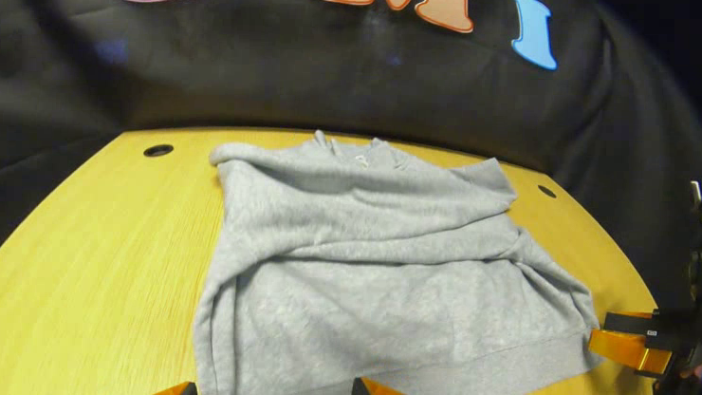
Along the camera's viewing axis, the point at (x=450, y=188) is 40.9 cm out.
The camera depth at the grey sweatshirt at (x=375, y=292) is 24.3 cm.
The depth of the point at (x=203, y=263) is 23.9 cm.
The image puts the yellow wooden table at (x=71, y=292) at a depth of 16.9 cm.
Of the point at (x=475, y=317) and the point at (x=173, y=231), the one nearer the lens is the point at (x=475, y=317).
Of the point at (x=231, y=353) and the point at (x=57, y=235), the camera is farther from the point at (x=57, y=235).
